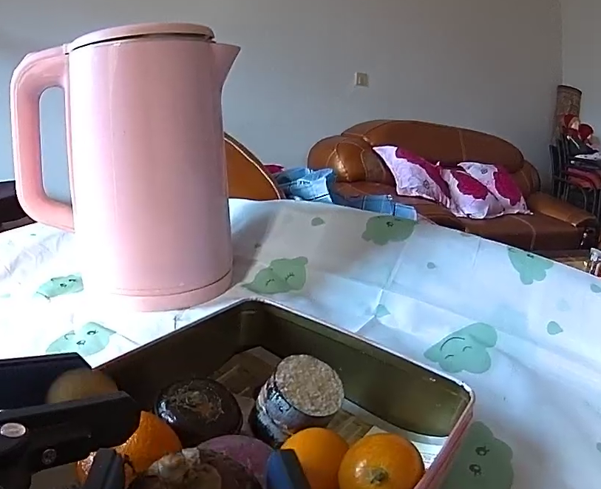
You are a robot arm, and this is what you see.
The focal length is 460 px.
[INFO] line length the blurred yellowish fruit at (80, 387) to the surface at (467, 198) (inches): 103.7
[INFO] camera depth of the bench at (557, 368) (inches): 11.9
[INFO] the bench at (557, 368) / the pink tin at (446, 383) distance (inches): 6.3
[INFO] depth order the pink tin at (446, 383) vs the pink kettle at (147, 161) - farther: pink kettle
